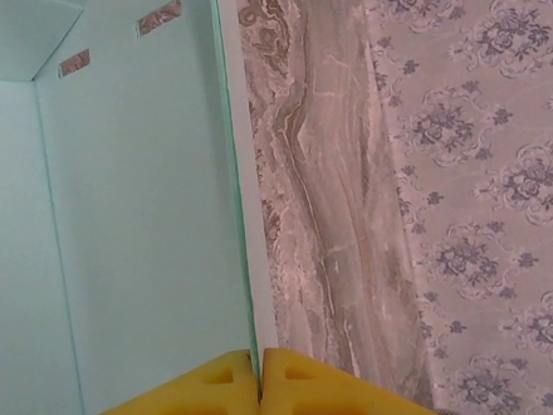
* **the panel at (127,203) depth:** 15.7 cm
* **point (14,387) depth:** 15.7 cm
* **point (37,408) depth:** 16.0 cm
* **point (500,293) depth:** 41.5 cm
* **point (308,411) depth:** 7.3 cm
